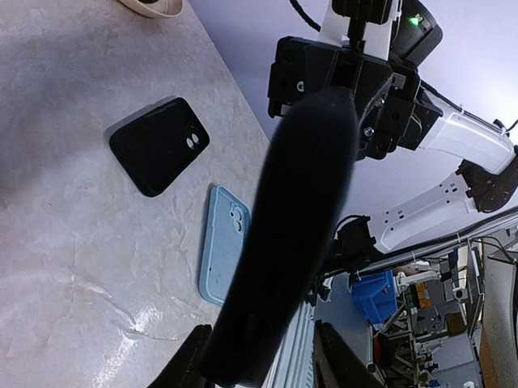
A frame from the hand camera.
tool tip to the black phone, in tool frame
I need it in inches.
left 4.4 inches; up 0.2 inches; forward 8.7 inches
